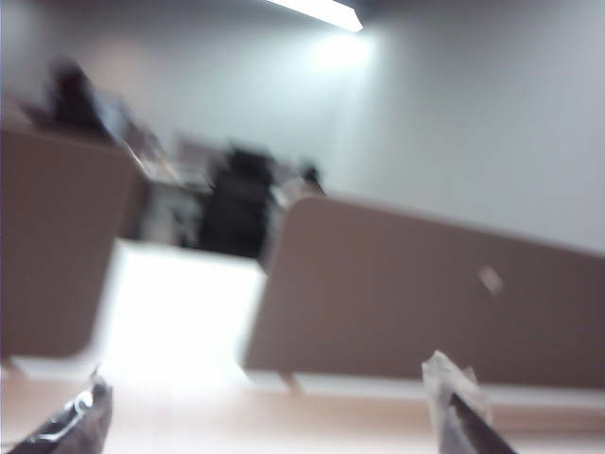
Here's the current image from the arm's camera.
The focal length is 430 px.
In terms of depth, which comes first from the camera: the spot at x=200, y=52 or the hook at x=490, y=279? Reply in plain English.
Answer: Looks like the hook at x=490, y=279.
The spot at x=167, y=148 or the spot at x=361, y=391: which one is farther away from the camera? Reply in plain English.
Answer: That's the spot at x=167, y=148.
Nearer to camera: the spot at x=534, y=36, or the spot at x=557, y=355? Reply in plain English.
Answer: That's the spot at x=557, y=355.
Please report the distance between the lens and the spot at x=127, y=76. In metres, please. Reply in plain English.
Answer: That's 3.75 metres.
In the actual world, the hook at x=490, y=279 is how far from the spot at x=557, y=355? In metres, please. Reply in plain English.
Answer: About 0.26 metres apart.
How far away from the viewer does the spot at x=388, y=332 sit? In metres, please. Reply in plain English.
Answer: I'd say 0.73 metres.
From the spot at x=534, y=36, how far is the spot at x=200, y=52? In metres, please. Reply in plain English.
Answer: Estimated: 2.81 metres.
